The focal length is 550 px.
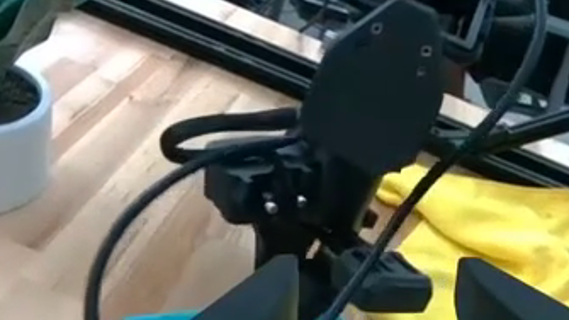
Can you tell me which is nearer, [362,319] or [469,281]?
[469,281]

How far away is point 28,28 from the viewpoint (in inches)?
13.48

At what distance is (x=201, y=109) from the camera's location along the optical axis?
57.9cm

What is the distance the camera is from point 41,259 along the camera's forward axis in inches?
15.09

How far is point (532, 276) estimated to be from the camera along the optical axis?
481mm

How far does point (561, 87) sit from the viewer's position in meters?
1.75

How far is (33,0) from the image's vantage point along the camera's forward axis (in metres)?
0.32

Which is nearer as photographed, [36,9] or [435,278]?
[36,9]

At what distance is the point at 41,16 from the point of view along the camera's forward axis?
33.4 centimetres

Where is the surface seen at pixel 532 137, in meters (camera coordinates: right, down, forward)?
(0.282, -0.026, 0.603)

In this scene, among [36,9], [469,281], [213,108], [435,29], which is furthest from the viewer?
[213,108]

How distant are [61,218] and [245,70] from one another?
0.997 feet

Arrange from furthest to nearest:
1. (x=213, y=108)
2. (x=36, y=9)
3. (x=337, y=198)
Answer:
(x=213, y=108) → (x=36, y=9) → (x=337, y=198)

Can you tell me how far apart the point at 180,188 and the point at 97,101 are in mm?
134

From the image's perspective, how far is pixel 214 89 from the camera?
620 millimetres

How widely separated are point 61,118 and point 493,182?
45.0 centimetres

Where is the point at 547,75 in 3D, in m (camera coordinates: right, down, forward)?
(0.880, -0.281, 1.772)

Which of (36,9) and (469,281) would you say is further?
(36,9)

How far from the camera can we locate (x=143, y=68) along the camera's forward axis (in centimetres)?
60.9

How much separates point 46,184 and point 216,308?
39.6cm

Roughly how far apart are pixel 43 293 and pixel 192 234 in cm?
11.7

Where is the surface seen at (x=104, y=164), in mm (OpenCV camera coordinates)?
(-149, 4, 476)

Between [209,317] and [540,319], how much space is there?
0.05 m
